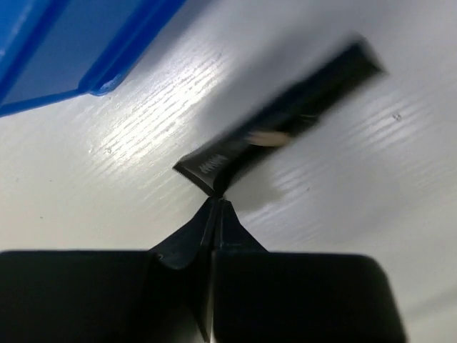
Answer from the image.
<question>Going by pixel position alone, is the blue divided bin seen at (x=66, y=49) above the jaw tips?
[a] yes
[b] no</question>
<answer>[a] yes</answer>
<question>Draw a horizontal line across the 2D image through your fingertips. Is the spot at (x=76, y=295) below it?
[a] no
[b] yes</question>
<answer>[b] yes</answer>
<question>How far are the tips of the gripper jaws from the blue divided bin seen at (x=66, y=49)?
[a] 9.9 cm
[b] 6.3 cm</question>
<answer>[a] 9.9 cm</answer>
